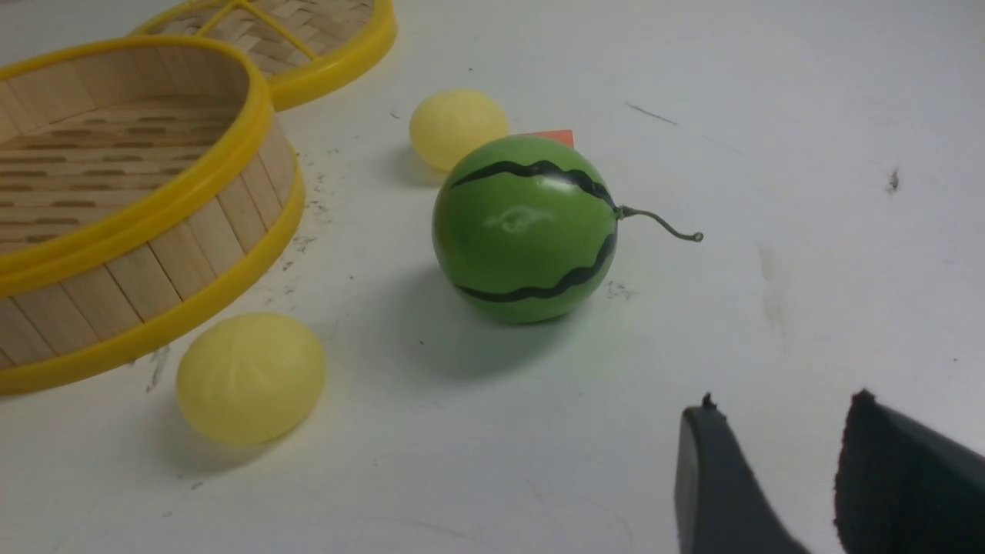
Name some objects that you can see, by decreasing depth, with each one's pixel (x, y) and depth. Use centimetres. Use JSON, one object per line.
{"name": "bamboo steamer basket", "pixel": [306, 50], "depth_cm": 48.6}
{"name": "bamboo steamer basket", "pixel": [147, 183], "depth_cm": 37.4}
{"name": "yellow ball", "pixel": [448, 125], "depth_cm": 37.2}
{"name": "yellow ball", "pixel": [251, 378], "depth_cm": 25.5}
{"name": "green watermelon", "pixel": [525, 228], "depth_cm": 25.2}

